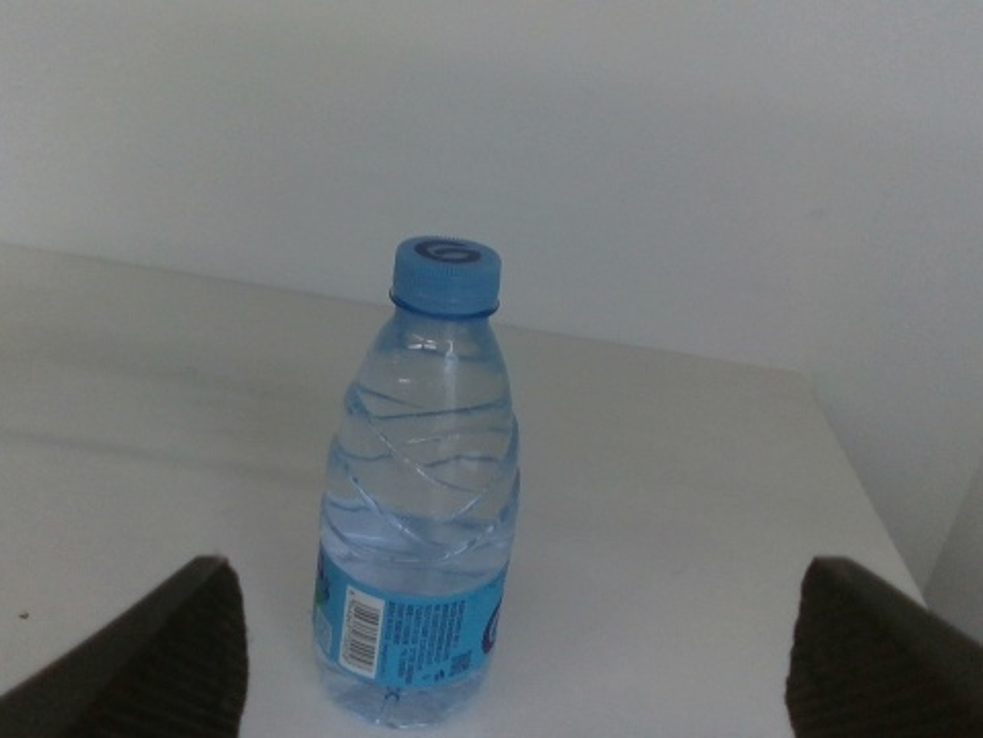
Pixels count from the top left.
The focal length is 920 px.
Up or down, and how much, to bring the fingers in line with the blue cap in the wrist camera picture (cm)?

0.6 up

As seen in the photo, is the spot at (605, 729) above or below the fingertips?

below

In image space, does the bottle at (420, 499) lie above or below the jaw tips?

above

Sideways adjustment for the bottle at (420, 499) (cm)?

2.4 to the left

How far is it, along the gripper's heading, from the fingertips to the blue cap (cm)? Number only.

15.9

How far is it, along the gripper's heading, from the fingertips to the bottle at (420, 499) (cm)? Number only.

14.5

